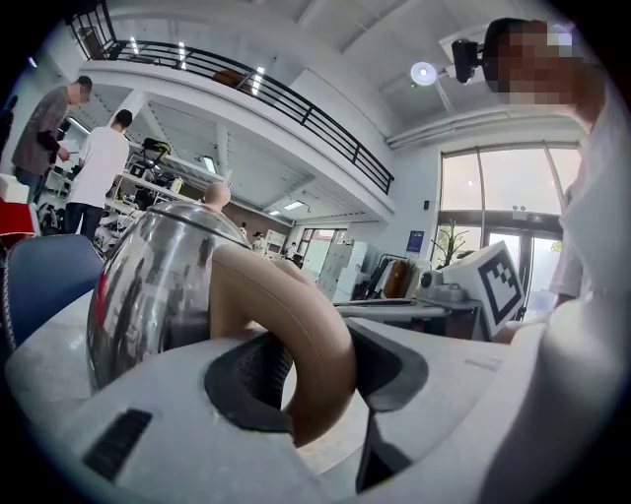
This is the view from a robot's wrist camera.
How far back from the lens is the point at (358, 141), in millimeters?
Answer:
2802 millimeters
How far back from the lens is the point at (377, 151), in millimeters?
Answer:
3314 millimeters
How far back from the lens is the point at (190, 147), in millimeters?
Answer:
2646 millimeters
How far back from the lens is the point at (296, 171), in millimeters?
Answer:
3062 millimeters
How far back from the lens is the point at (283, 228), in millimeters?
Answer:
6030 millimeters
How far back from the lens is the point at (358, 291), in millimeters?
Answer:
3085 millimeters
